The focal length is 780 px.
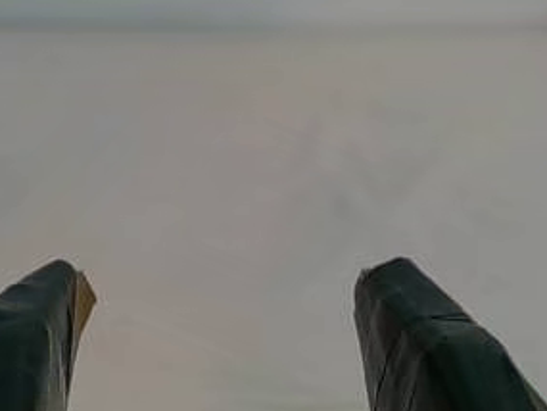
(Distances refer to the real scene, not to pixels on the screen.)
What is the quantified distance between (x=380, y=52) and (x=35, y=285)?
2.930 feet

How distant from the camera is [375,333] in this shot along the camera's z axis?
10.1 cm

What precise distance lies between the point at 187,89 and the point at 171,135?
85 millimetres

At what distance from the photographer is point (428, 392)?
0.082m

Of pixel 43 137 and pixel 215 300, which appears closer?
pixel 215 300

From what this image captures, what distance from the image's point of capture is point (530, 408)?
76 mm

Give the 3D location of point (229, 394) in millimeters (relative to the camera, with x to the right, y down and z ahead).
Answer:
(-30, 126, 528)

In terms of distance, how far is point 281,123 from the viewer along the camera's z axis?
811 mm

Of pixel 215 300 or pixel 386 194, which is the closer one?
pixel 215 300

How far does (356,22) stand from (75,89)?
1.215ft

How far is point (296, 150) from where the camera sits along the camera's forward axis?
0.780 m

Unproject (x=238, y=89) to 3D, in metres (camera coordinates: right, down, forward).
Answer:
(-0.038, -0.125, 0.847)

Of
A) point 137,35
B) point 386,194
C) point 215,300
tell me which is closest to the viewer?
point 215,300

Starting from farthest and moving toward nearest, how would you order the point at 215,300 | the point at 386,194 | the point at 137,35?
the point at 137,35, the point at 386,194, the point at 215,300

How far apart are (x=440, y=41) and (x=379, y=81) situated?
5.48 inches

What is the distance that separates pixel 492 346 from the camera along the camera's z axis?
8.3 cm

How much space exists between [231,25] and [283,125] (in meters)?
0.214

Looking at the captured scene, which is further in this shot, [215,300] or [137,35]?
[137,35]

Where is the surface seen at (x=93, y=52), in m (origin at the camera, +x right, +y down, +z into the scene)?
(-0.205, -0.174, 0.874)

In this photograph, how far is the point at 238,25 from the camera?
0.962m

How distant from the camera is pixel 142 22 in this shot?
0.935m

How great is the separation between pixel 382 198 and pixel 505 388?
0.661 meters

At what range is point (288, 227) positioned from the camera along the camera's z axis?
26.87 inches
